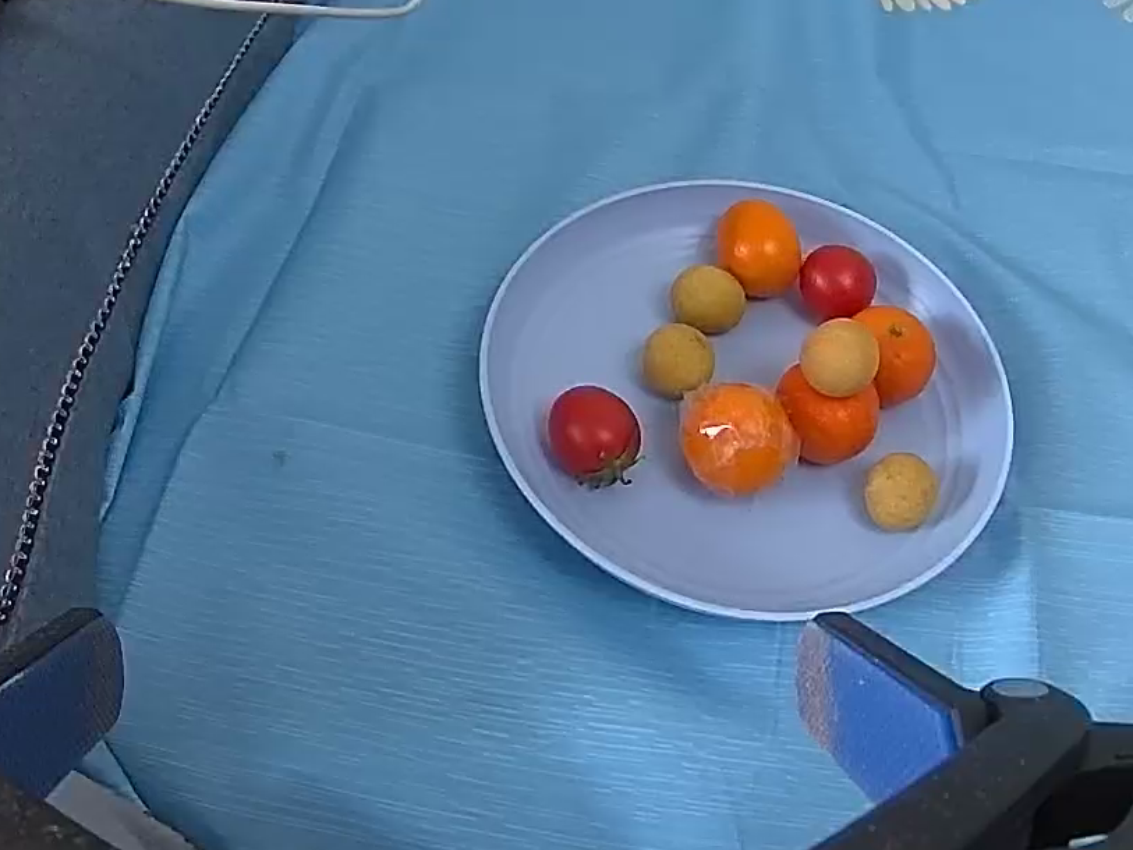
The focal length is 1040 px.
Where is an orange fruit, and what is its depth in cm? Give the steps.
Pixel: (739, 441)
Edge pixels: (710, 386), (761, 488)
Span in the image = √((761 − 710)² + (488 − 386)²) = 114 px
Real span ≈ 3.8 cm
Depth = focal length × real span ÷ span in the image = 1040 × 3.8 ÷ 114 = 34.7 cm
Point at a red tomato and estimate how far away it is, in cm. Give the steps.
Pixel: (591, 428)
Edge pixels: (595, 386), (595, 487)
Span in the image = 487 − 386 = 101 px
Real span ≈ 3.4 cm
Depth = focal length × real span ÷ span in the image = 1040 × 3.4 ÷ 101 = 35.0 cm
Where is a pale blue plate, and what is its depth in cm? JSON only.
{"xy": [576, 310], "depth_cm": 39.5}
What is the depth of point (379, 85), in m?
0.503
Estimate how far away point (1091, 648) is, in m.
0.300
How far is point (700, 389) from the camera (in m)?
0.345
